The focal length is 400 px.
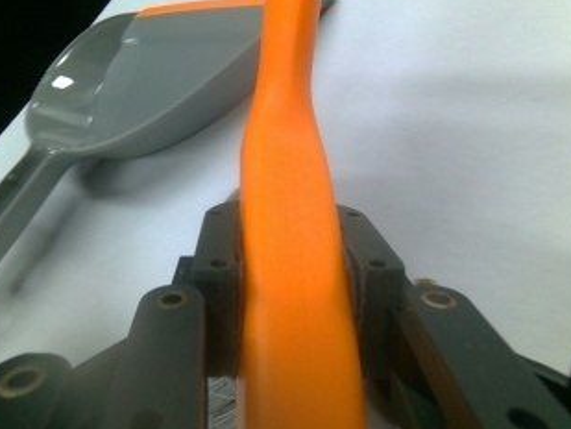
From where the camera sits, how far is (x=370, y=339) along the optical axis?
0.08 m

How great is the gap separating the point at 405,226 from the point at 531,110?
0.06 m

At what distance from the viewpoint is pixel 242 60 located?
0.589 ft

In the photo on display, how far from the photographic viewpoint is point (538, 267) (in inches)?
4.47

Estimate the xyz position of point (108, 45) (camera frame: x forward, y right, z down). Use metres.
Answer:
(0.291, -0.135, -0.129)

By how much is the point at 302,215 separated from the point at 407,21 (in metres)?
0.14

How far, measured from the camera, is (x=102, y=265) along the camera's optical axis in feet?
0.61

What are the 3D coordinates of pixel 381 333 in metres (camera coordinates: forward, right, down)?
(0.080, 0.018, 0.023)

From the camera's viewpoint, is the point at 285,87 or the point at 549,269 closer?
the point at 285,87

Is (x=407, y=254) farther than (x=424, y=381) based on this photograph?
Yes

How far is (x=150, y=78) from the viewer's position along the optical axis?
253 millimetres

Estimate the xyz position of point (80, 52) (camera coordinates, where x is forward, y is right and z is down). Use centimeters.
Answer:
(28.4, -15.3, -12.1)

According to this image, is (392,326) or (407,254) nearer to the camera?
(392,326)

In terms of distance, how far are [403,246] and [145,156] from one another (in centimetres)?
14.6

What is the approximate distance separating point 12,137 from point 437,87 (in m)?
0.32

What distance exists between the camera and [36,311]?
187 millimetres

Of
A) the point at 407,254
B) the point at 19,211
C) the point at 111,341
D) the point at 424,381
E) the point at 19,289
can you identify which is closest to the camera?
the point at 424,381

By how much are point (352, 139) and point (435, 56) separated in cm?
4.7

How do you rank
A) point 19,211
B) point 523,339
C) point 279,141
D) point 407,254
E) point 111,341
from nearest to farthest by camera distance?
point 279,141
point 523,339
point 407,254
point 111,341
point 19,211

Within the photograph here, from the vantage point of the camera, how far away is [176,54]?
252 millimetres

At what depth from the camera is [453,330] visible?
0.06 metres

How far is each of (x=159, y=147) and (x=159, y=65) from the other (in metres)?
0.08

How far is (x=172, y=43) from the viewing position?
0.26 metres
